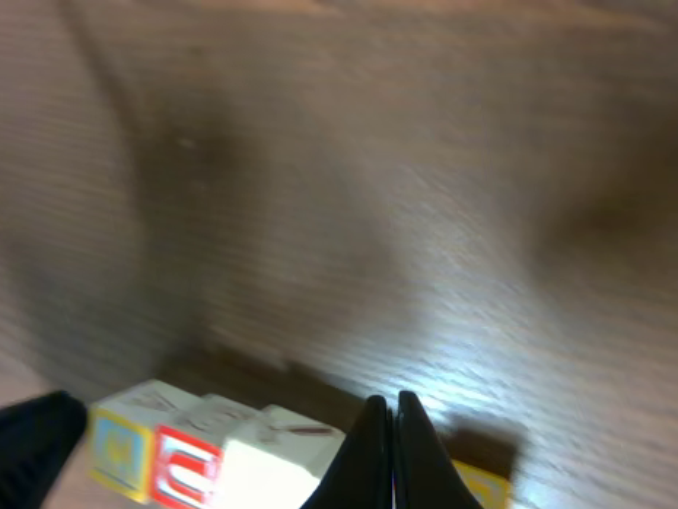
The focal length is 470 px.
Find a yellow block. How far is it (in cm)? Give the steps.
Location: (120, 438)
Edge pixels: (116, 490), (123, 417)
Size in pixels = sqrt((123 - 116)^2 + (490 - 417)^2) = 73 px
Actual size: about 2.8 cm
Distance from the camera = focal length * actual size / size in pixels = 470 * 2.8 / 73 = 18.0 cm
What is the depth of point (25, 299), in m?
0.23
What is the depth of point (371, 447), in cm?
7.2
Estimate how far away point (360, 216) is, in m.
0.17
